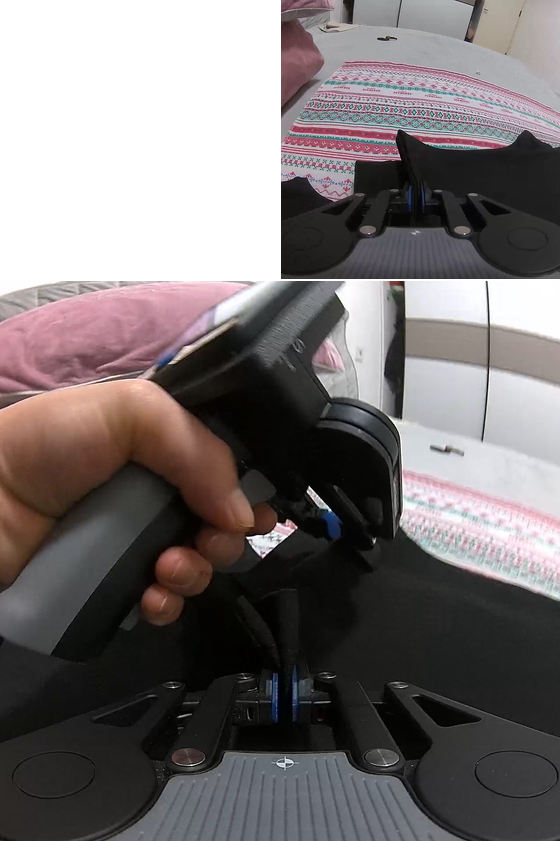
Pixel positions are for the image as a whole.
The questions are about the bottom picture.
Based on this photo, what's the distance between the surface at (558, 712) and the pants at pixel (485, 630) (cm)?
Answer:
Around 8.4 centimetres.
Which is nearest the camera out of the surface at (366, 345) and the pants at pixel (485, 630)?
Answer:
The pants at pixel (485, 630).
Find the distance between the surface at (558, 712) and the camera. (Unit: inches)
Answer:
Around 5.3 inches.
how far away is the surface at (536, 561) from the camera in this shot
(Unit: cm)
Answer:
Around 29.4 centimetres.
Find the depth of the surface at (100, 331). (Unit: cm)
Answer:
Around 26.2 centimetres.
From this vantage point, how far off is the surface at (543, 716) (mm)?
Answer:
Around 137 millimetres.
